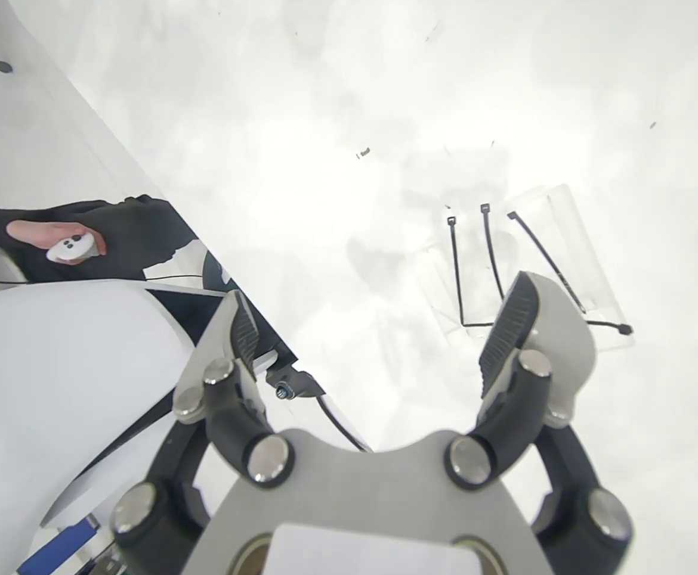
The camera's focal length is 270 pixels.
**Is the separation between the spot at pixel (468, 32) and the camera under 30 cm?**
Yes.

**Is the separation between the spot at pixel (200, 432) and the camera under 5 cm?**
No.

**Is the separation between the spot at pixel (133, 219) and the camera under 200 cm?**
Yes.

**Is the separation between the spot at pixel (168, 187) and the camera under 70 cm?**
Yes.

